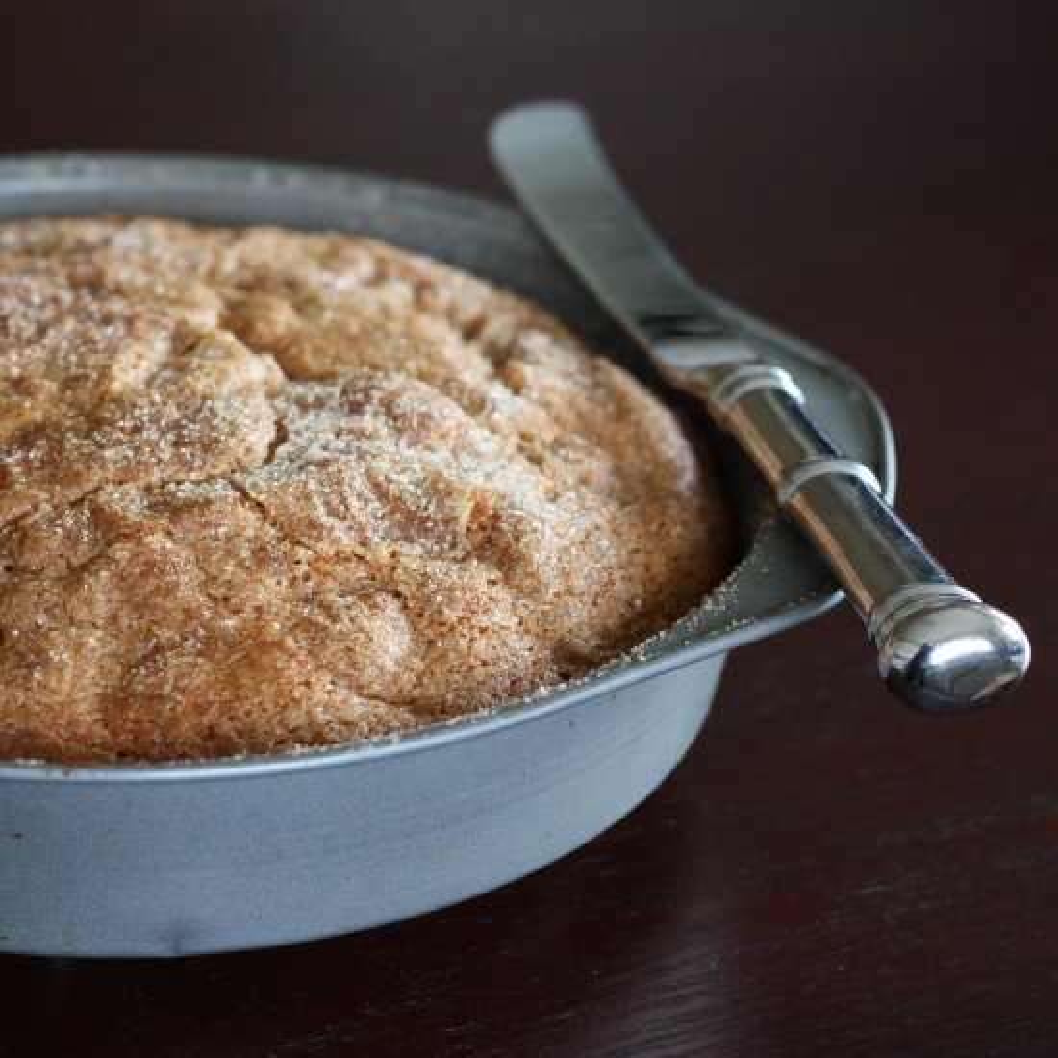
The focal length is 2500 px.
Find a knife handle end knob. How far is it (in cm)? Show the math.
Position in the image: (949, 651)
Edges: (872, 635), (1028, 662)
Apparent size = sqrt((1028 - 872)^2 + (662 - 635)^2) = 158 px
Physical size: about 2.2 cm
Distance from the camera = focal length * physical size / apparent size = 2500 * 2.2 / 158 = 34.8 cm
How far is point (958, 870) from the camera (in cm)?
41.2
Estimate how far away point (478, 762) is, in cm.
36.1
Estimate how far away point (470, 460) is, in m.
0.411
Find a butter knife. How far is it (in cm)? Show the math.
Position in the image: (760, 420)
Edges: (506, 114), (991, 697)
Apparent size = sqrt((991 - 506)^2 + (697 - 114)^2) = 758 px
Physical size: about 12.7 cm
Distance from the camera = focal length * physical size / apparent size = 2500 * 12.7 / 758 = 41.9 cm
